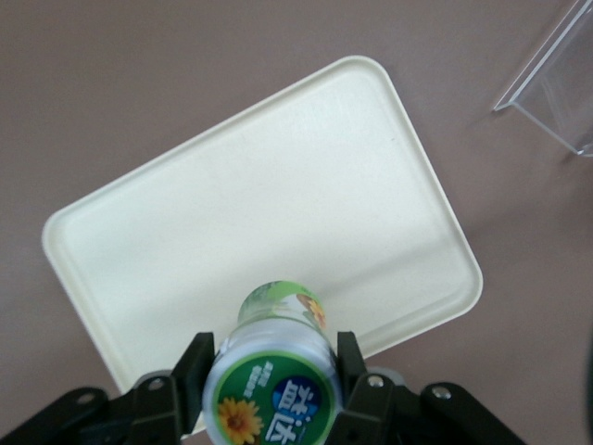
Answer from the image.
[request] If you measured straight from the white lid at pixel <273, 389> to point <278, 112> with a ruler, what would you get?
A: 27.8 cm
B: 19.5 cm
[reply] A
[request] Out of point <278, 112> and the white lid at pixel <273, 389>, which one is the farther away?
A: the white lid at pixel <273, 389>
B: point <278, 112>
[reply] B
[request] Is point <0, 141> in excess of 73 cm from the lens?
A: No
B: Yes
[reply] A
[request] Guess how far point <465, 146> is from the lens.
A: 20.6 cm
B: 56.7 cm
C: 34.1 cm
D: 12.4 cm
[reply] C
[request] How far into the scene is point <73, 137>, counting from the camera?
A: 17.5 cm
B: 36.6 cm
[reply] B
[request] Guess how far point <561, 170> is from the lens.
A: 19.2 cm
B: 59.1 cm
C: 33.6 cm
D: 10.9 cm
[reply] C
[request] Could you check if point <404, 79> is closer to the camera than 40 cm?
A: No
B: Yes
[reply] B
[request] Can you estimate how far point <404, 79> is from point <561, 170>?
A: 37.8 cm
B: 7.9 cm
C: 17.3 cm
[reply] C
